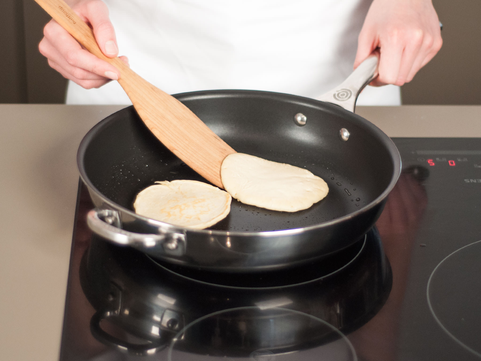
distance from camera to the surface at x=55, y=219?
Estimated at 549 millimeters.

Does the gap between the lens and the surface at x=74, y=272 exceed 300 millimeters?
yes

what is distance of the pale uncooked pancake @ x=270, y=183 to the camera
Approximately 632 millimeters.

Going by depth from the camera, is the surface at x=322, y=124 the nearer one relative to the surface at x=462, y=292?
no

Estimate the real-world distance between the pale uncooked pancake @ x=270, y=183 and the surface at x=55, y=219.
It's about 200 millimeters.

